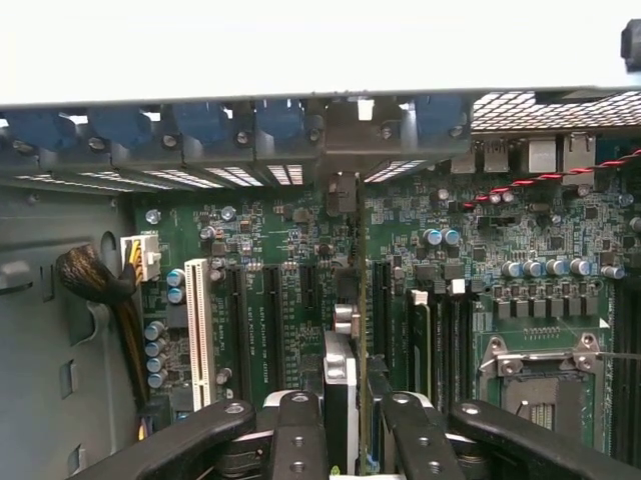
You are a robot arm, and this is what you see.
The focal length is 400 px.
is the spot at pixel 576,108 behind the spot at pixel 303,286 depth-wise No.
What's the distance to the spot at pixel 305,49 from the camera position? ~7.0 centimetres.
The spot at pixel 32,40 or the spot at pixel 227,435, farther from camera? The spot at pixel 227,435.
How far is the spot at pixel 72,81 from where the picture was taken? ~6.8 centimetres.
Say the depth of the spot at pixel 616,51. ~7.2 centimetres.
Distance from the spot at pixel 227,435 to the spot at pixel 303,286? ~12.6 centimetres.
